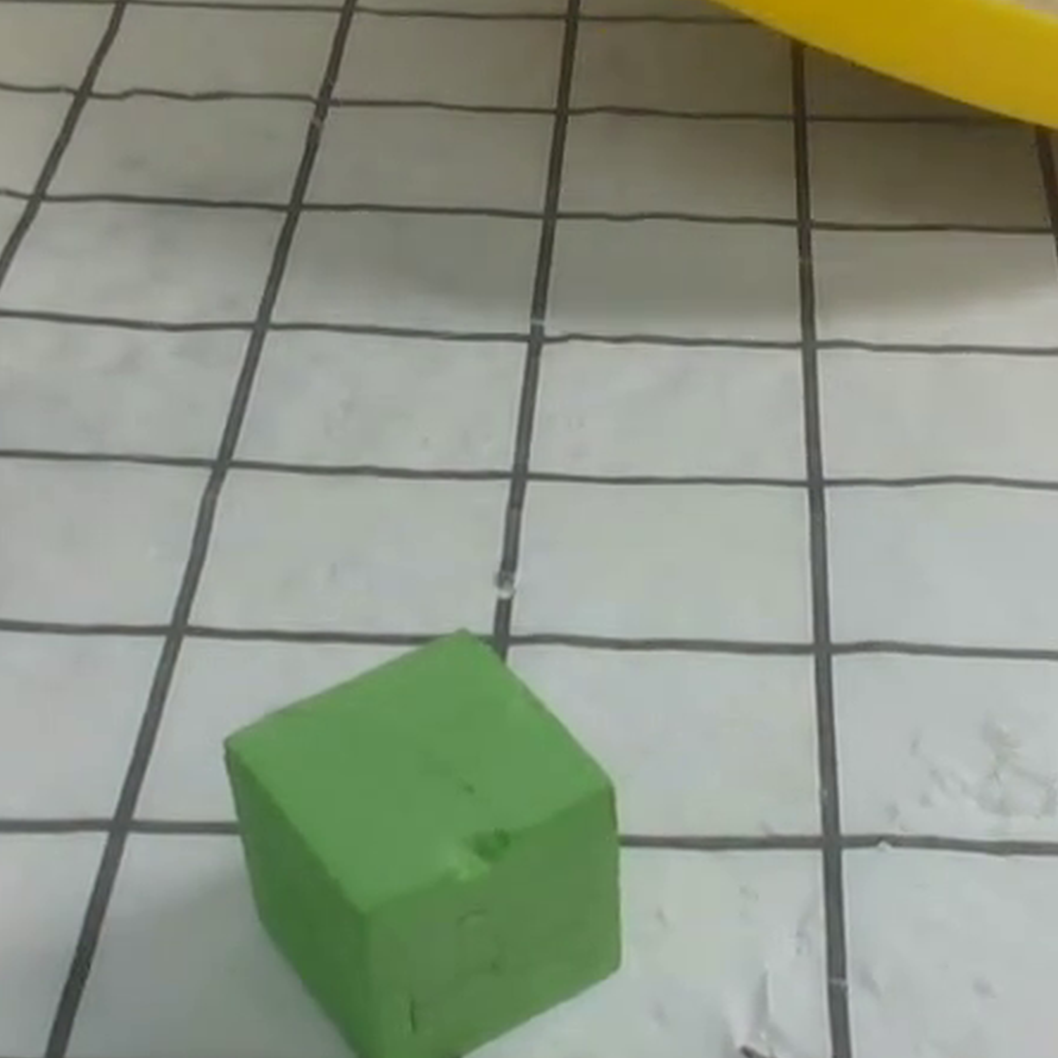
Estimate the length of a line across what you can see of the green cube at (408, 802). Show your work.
True size: about 4.8 cm
Edges: (342, 682), (529, 1019)
Apparent size = sqrt((529 - 342)^2 + (1019 - 682)^2) = 385 px
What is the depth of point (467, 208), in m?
0.411
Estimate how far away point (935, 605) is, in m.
0.331
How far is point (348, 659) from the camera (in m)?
0.320
